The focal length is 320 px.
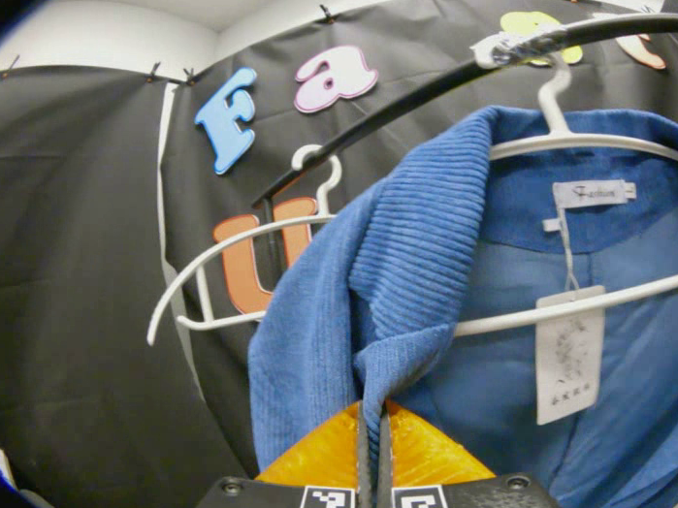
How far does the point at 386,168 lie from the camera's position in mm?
604

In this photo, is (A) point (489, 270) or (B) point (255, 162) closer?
(A) point (489, 270)

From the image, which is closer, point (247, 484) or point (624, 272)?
point (247, 484)

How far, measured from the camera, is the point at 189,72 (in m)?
0.867

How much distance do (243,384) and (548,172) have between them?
33.49 inches

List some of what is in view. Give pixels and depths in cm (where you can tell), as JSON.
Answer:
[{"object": "empty hanger", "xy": [214, 251]}, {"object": "white hanger", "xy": [591, 145]}, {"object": "black rail", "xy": [387, 114], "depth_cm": 21.6}, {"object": "blue jacket", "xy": [610, 369], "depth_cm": 11.2}]

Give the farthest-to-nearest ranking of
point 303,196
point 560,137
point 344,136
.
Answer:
point 303,196 > point 344,136 > point 560,137

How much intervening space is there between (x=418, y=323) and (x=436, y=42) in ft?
2.553

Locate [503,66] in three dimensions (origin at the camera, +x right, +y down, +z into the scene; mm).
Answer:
(89, -125, 128)

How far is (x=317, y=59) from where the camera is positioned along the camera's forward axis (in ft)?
2.206

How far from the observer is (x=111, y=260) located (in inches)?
25.56

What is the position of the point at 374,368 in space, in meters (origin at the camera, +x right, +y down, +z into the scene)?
(0.014, 0.052, 0.116)

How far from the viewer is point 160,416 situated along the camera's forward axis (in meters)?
0.617

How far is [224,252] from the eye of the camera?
2.484 feet

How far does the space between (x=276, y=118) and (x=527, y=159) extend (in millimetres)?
712

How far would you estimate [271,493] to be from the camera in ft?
0.183

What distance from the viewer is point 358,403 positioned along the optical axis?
120 mm

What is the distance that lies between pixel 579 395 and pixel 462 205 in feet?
0.449
